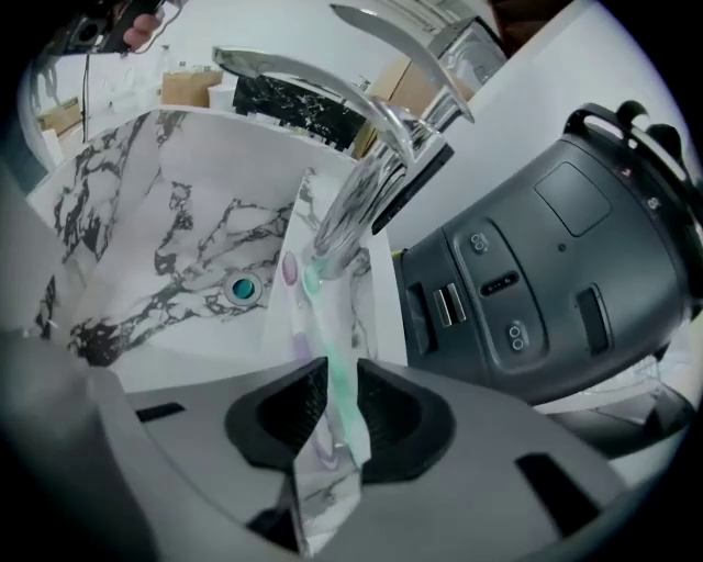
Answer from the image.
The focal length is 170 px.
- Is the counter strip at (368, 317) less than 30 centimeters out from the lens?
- yes
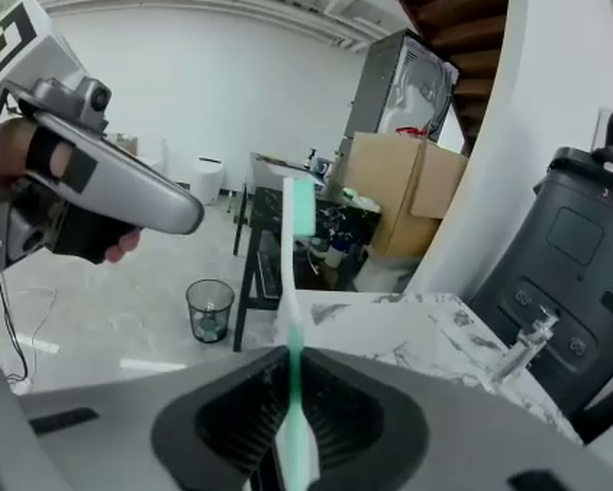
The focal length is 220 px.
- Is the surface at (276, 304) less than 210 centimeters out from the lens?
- yes
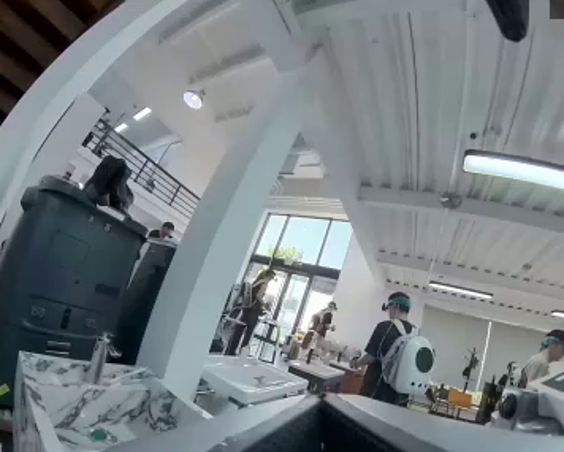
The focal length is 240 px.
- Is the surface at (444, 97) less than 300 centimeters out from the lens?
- yes
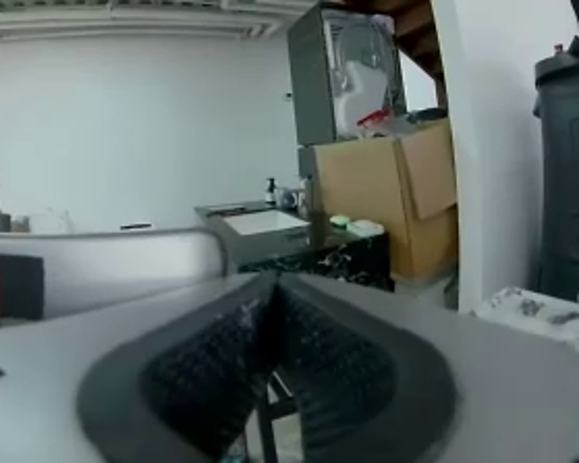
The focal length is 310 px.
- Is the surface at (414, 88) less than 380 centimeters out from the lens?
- yes
